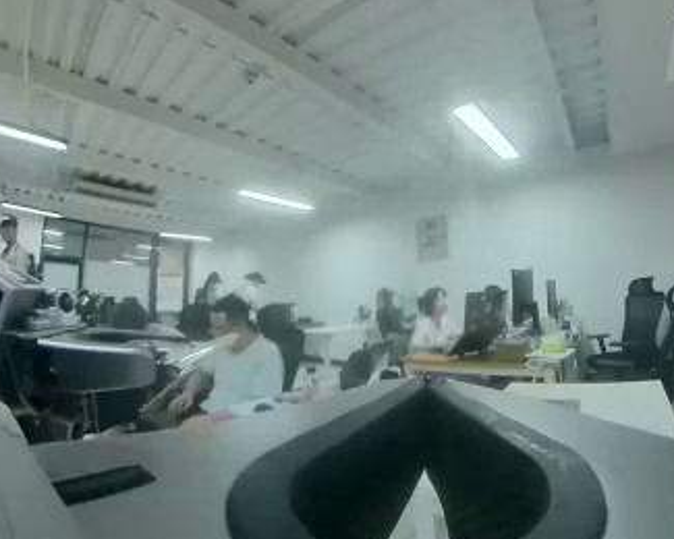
Q1. Is it the case that the point at x=220, y=127 lies farther from the camera than the point at x=602, y=343? Reply YES or NO.
A1. YES

Q2. How far from the camera would you say the point at x=198, y=146 is? Use m.
A2. 5.37 metres

Q3. Does the camera see the point at x=320, y=320 from a shorter distance than the point at x=531, y=202? Reply YES or NO.
A3. NO

Q4. Depth to the point at x=546, y=156, please. Use m.
A4. 4.30 metres

Q5. I want to know how far the point at x=654, y=156 is from the camera. Use m.
A5. 3.02 metres

Q6. Could you tell me how far apart the point at x=602, y=343 and the point at x=654, y=156 really are? Use m.
A6. 3.13 metres

